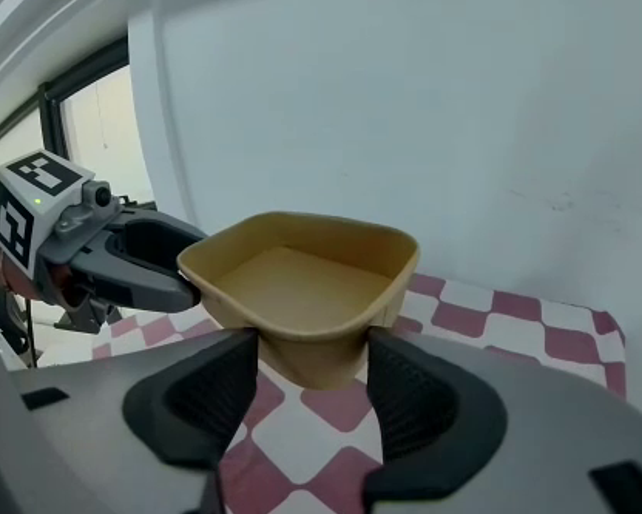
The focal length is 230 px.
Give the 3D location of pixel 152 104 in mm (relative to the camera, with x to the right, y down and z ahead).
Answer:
(-548, -466, 541)

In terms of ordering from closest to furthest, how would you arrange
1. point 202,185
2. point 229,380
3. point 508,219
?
point 229,380, point 508,219, point 202,185

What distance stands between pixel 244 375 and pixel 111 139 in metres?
1.40

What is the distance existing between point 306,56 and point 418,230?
705 mm

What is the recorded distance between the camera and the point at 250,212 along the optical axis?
75.7 cm

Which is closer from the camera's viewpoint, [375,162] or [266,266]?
[266,266]

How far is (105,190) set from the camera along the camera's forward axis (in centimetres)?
15.2

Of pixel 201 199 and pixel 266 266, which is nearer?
pixel 266 266

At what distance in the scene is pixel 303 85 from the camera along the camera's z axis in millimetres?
586

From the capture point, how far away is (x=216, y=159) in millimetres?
673

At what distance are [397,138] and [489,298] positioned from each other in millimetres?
547

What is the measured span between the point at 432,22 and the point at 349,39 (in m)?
0.31

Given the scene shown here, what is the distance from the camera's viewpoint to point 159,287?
14.2 cm

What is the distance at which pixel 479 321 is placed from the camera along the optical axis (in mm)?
339

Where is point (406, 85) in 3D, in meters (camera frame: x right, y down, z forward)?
(0.280, -0.532, 0.590)

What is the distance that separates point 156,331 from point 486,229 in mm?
906

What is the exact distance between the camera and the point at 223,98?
587 millimetres

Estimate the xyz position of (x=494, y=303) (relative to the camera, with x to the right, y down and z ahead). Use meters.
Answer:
(0.304, 0.092, 0.363)

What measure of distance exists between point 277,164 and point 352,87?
0.34m

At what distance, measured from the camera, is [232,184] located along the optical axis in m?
0.71

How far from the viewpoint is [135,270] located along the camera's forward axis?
14.1 centimetres

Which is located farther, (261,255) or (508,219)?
(508,219)

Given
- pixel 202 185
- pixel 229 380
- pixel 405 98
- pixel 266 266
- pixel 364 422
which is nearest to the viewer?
pixel 229 380
